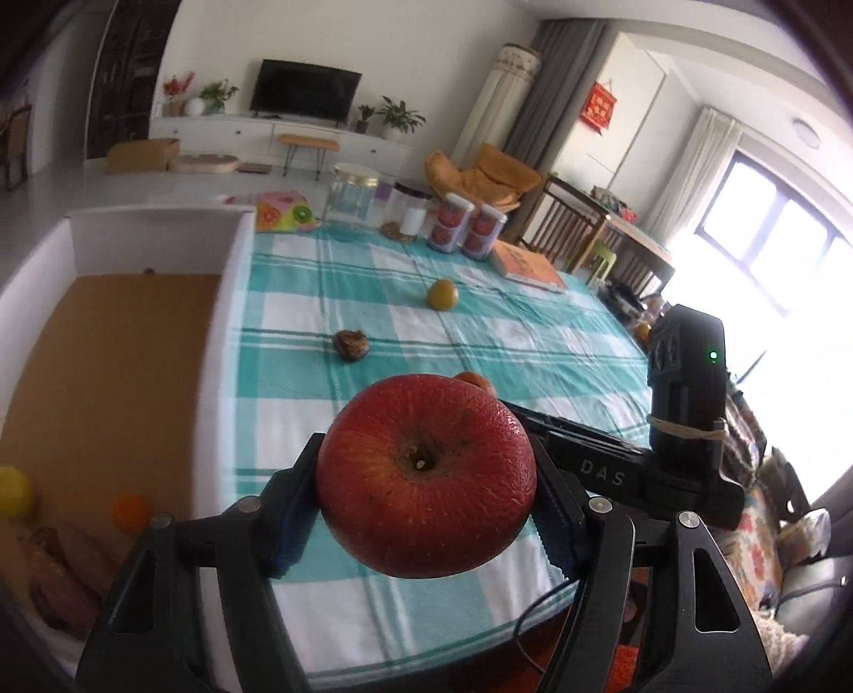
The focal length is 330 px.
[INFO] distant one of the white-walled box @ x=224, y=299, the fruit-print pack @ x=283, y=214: the fruit-print pack
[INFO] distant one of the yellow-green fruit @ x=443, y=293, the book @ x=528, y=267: the book
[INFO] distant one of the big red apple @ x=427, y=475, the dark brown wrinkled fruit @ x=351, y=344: the dark brown wrinkled fruit
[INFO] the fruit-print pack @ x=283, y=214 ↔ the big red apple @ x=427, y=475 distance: 22.1 inches
